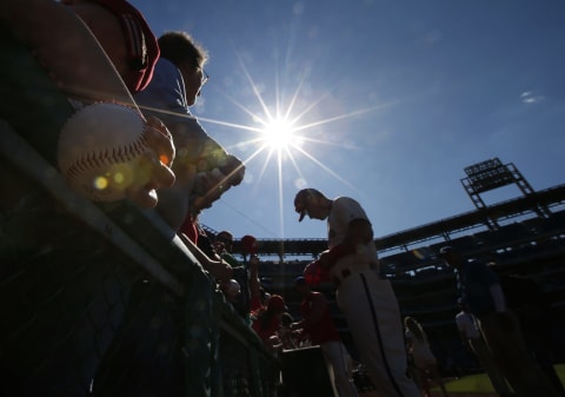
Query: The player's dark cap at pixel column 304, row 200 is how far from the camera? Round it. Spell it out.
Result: Two hundred seventy-four centimetres.
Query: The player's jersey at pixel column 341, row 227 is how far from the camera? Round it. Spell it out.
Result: Two hundred forty-five centimetres.
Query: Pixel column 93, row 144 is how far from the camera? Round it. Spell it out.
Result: Seventy-seven centimetres.
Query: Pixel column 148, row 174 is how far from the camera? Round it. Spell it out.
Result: Eighty-two centimetres.
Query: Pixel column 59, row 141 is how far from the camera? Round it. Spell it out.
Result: Seventy-seven centimetres.
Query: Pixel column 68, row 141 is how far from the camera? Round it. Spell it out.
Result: Seventy-seven centimetres.
